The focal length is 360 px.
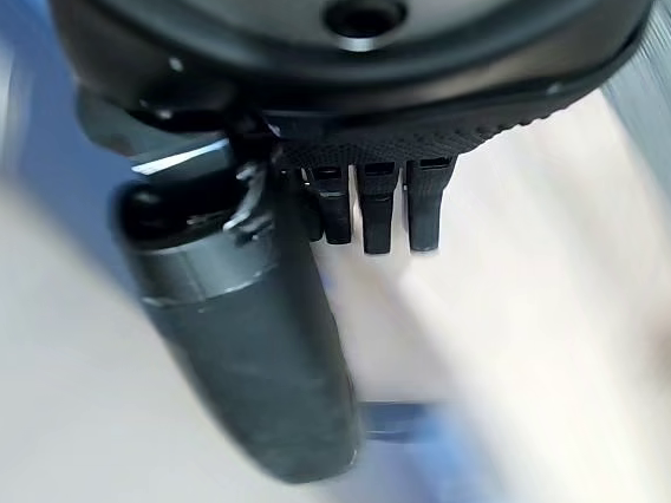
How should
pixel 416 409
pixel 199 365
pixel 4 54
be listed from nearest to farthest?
pixel 199 365 → pixel 4 54 → pixel 416 409

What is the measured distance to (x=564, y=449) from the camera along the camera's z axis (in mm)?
189

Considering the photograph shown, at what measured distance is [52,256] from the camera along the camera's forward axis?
0.144 m

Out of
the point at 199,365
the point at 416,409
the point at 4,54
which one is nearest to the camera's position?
the point at 199,365

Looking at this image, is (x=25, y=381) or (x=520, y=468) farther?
(x=520, y=468)

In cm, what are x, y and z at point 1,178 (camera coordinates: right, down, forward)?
(-12.9, -2.8, 13.8)

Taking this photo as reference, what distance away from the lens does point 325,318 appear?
82mm

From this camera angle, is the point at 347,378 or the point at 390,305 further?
the point at 390,305

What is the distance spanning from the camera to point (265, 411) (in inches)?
3.27

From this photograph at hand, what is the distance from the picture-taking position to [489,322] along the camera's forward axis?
15.9 centimetres

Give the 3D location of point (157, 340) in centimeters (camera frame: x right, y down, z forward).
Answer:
(-8.0, 4.0, 15.9)

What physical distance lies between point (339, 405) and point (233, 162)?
6.7cm

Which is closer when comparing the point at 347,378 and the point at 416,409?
the point at 347,378

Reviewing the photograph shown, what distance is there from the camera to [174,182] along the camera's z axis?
0.204ft

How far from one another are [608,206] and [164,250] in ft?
0.513

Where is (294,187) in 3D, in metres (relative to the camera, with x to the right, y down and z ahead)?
(-0.008, -0.013, 0.073)

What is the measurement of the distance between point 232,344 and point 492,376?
0.144 meters

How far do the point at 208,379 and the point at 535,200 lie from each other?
12.9cm

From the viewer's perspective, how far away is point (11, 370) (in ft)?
0.438

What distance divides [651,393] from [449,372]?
0.347 ft

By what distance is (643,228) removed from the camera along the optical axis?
0.142m

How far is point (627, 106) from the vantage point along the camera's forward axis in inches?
4.87

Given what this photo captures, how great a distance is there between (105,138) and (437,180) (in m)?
0.073
